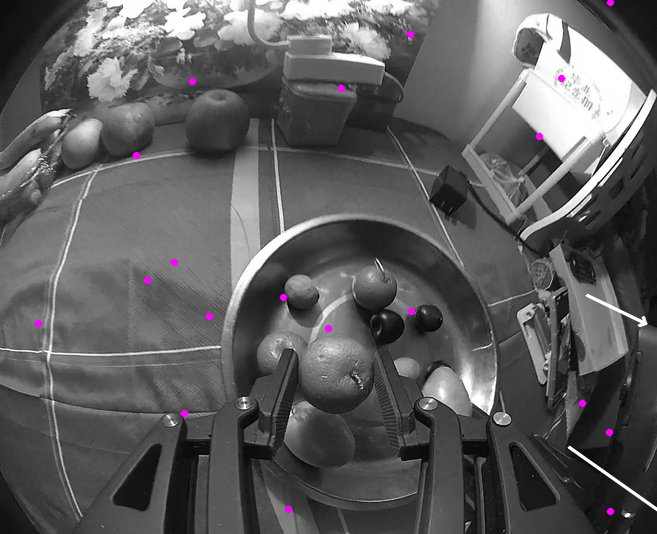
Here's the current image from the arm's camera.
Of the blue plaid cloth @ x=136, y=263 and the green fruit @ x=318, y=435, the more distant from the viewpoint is the blue plaid cloth.
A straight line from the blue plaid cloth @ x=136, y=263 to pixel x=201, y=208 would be 3 inches long.
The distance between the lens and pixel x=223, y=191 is 8 inches.
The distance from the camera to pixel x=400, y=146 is 14 inches.
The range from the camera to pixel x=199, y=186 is 8 inches.
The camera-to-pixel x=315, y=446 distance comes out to 5 inches.
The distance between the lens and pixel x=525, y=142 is 19 inches.
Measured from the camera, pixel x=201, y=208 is 8 inches away.
